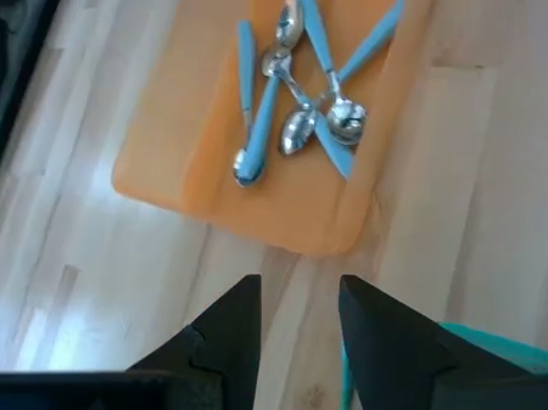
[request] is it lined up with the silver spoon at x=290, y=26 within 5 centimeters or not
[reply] Nope
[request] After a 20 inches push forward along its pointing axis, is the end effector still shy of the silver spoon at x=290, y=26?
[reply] Nope
